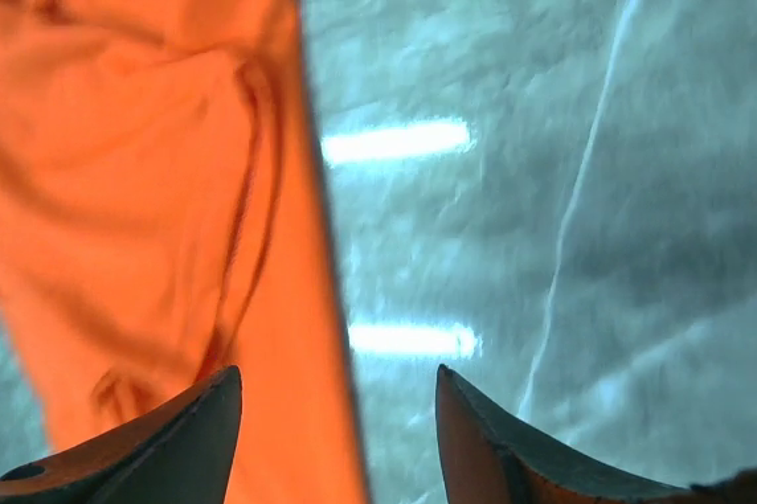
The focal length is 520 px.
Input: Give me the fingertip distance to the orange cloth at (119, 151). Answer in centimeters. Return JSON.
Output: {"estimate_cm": 14.4}
